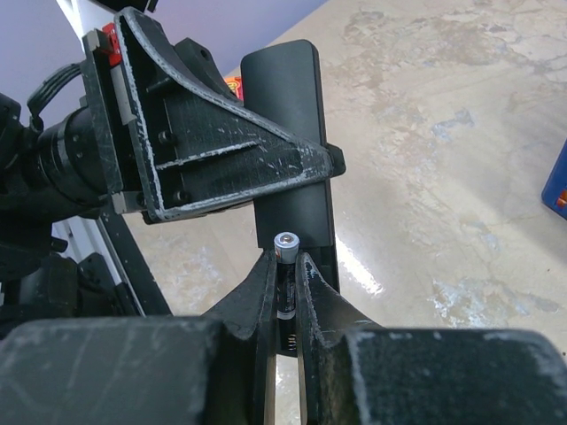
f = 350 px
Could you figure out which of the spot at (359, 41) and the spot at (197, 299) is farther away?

The spot at (359, 41).

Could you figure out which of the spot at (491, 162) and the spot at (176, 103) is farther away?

The spot at (491, 162).

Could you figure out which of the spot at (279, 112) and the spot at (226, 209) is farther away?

The spot at (226, 209).

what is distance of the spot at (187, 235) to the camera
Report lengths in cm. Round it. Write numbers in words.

Forty-nine centimetres.

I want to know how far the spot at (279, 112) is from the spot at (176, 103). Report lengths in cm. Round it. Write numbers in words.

Five centimetres.

